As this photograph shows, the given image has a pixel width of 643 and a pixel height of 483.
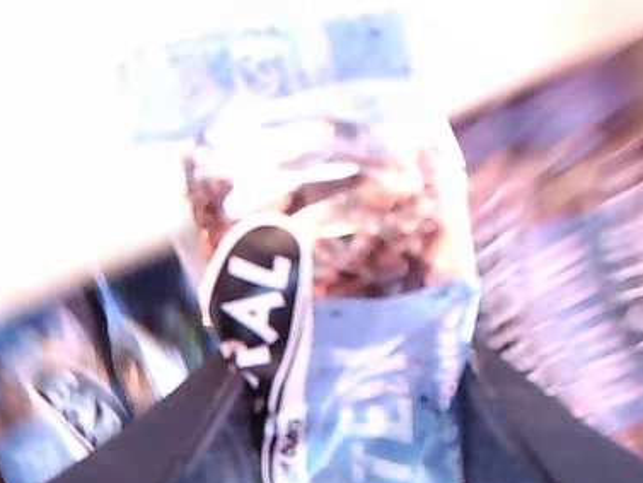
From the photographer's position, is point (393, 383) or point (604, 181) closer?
point (393, 383)

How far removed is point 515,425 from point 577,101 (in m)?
0.269

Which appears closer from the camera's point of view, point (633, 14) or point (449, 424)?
point (449, 424)

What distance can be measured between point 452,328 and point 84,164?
0.828ft

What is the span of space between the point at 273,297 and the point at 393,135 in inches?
1.05

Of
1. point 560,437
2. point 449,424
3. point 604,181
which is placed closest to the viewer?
point 560,437

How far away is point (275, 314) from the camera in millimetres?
104

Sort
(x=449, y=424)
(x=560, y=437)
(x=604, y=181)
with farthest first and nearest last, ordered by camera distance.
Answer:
(x=604, y=181), (x=449, y=424), (x=560, y=437)

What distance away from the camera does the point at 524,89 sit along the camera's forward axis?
0.335 metres

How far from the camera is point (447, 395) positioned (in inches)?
4.41

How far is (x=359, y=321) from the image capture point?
0.339 feet

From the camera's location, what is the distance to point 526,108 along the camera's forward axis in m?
0.334

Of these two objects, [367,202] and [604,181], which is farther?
[604,181]

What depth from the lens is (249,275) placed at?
10.2cm

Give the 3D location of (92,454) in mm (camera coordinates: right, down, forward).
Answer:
(-27, 25, 93)

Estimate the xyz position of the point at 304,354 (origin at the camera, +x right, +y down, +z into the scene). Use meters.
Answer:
(-0.002, 0.015, 0.106)

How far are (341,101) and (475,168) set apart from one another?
237 mm

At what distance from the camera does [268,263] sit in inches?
4.00

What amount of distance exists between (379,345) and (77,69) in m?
0.268

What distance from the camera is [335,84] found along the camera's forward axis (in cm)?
10.1

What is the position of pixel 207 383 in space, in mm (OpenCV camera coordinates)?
(-16, 20, 112)

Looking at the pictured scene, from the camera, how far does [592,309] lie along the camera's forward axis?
0.326 m

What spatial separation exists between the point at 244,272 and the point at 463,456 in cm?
4.4
